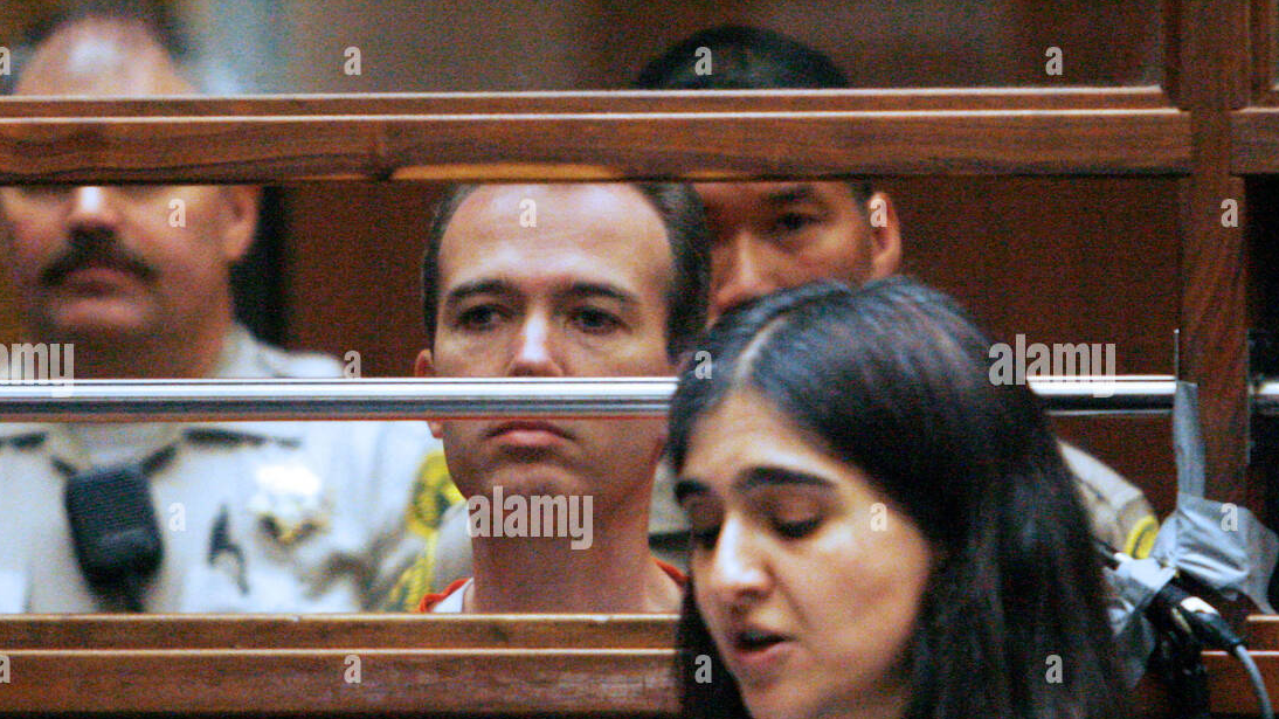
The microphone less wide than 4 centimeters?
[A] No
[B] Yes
[B]
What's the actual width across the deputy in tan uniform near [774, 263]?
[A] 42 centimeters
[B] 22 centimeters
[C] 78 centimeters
[A]
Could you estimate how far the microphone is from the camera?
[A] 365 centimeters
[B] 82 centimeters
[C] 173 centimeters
[C]
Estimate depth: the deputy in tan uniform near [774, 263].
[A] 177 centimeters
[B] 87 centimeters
[A]
